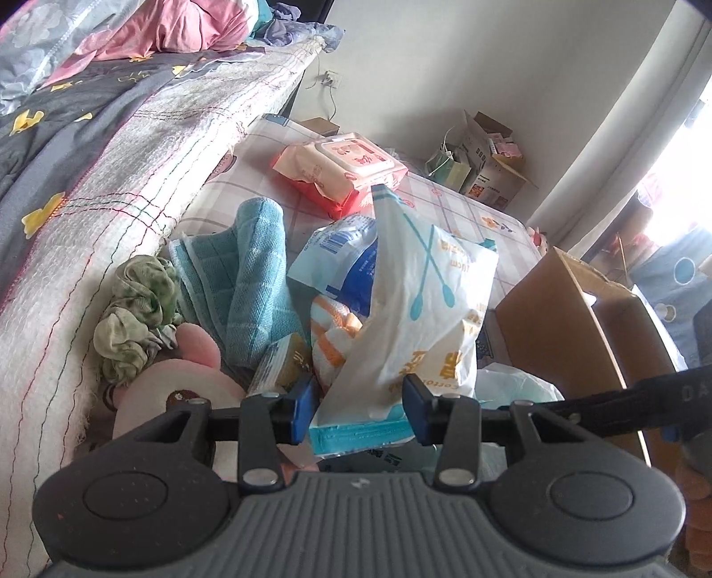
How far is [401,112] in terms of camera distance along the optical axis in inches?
66.00

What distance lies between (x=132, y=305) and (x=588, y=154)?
181.3 centimetres

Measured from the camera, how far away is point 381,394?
13.8cm

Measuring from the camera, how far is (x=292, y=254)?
32.7 cm

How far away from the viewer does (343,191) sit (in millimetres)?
361

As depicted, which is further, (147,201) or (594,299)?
(594,299)

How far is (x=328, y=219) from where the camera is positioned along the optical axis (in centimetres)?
38.6

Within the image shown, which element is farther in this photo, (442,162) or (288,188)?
(442,162)

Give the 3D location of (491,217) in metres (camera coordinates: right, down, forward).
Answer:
(0.259, -0.169, 0.603)

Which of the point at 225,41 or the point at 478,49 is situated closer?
the point at 225,41

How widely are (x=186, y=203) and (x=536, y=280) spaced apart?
1.227 ft

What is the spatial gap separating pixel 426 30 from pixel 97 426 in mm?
1963

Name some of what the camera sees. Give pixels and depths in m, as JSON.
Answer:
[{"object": "teal towel", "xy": [249, 276], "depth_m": 0.223}, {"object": "crumpled green cloth", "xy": [134, 311], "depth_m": 0.145}, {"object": "pink plush", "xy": [187, 378], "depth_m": 0.143}, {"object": "cardboard box", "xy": [570, 320], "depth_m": 0.287}, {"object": "white cotton-swab bag", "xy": [423, 303], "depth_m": 0.140}, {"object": "pink wipes pack", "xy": [343, 169], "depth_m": 0.369}]

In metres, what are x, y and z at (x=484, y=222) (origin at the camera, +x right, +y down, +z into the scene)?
(0.230, -0.149, 0.573)

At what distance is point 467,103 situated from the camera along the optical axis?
1.612m

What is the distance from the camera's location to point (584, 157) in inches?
49.19

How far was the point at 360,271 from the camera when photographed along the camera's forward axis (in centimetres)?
26.3

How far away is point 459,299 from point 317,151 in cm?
30.6
